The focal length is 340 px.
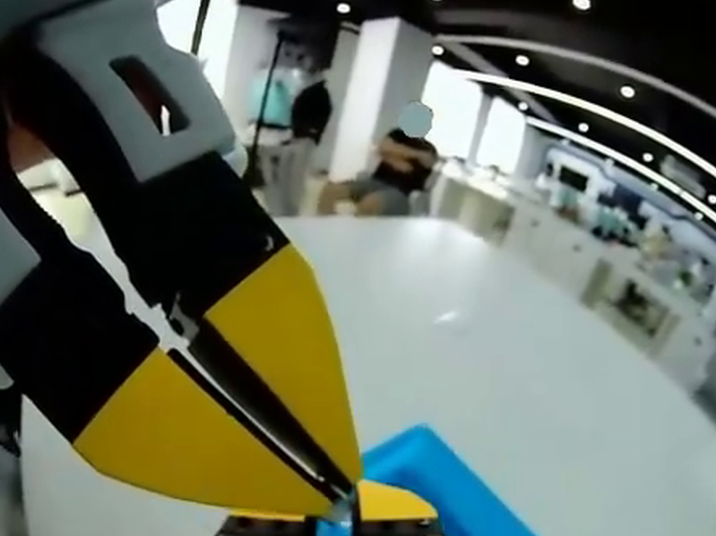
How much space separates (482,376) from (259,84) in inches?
72.20

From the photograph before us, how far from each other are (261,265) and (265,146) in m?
2.13

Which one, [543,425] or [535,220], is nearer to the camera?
[543,425]

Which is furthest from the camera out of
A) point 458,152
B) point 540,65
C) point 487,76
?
point 458,152

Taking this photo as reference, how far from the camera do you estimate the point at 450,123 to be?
435.5 centimetres

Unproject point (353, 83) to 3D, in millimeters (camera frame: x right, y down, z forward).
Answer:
(-17, -2004, 3326)

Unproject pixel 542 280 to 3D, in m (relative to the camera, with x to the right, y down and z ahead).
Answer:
(0.547, 0.021, 0.918)

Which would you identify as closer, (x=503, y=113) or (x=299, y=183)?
(x=299, y=183)

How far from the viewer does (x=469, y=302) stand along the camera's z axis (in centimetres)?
63.6

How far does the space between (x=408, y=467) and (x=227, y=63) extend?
12.500ft

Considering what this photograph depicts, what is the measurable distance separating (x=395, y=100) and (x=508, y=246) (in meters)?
1.92

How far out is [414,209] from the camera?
87.19 inches

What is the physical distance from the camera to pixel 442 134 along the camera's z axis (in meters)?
4.37

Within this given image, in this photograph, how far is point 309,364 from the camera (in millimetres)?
59

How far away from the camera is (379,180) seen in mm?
2245

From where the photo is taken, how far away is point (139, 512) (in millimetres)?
170

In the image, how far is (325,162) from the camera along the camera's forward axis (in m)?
3.82

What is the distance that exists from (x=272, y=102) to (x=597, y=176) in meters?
4.48

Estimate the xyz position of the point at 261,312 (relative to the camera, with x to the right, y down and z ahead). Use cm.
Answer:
(-1.7, 0.7, 5.7)

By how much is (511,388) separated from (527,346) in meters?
0.15

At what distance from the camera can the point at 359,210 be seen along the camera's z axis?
6.802 ft

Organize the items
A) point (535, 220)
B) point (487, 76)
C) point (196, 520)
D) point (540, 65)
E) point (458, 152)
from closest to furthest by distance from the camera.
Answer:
1. point (196, 520)
2. point (535, 220)
3. point (540, 65)
4. point (487, 76)
5. point (458, 152)
